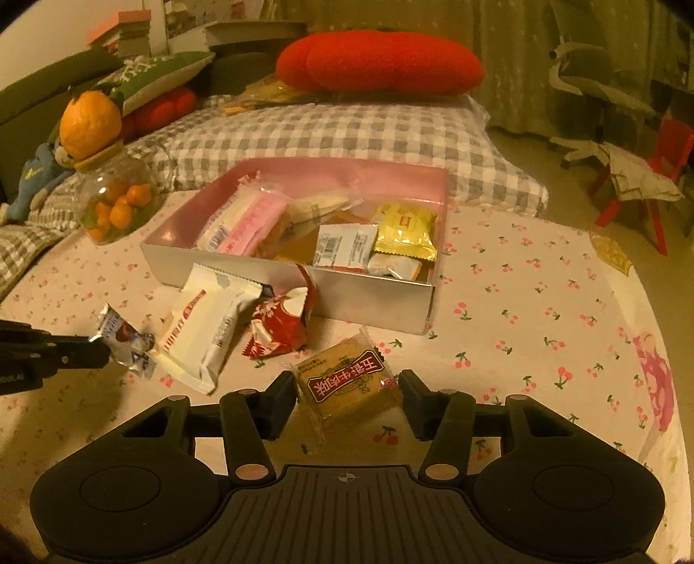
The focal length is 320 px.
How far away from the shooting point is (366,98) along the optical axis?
1.530ft

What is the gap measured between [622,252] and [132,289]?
551mm

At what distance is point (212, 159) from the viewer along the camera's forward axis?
16.09 inches

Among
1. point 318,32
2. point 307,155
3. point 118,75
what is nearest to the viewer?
point 307,155

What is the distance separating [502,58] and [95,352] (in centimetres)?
207.8

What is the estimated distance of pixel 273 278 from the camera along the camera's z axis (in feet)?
0.723

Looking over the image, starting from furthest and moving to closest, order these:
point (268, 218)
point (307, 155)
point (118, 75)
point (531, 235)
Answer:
point (118, 75), point (307, 155), point (531, 235), point (268, 218)

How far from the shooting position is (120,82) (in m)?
0.468

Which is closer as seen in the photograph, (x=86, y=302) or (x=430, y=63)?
(x=86, y=302)

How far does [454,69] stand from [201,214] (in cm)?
43.8

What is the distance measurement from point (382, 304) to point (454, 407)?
12.7cm

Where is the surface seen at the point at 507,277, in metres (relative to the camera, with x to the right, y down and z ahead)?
(0.137, -0.019, 0.256)

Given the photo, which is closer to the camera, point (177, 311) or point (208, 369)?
point (208, 369)

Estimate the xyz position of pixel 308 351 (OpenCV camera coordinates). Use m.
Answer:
(-0.027, 0.035, 0.215)

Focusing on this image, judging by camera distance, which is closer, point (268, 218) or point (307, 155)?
point (268, 218)

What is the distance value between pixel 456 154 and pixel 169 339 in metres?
0.352

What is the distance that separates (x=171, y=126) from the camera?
605mm

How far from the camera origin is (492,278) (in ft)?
0.837

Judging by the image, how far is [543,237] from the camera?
29.8 cm

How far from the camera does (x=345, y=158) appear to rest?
0.350 m

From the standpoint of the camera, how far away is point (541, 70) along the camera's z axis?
4.112ft

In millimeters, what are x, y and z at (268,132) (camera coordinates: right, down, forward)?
(-111, -233, 401)

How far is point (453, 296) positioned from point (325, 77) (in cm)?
40.4
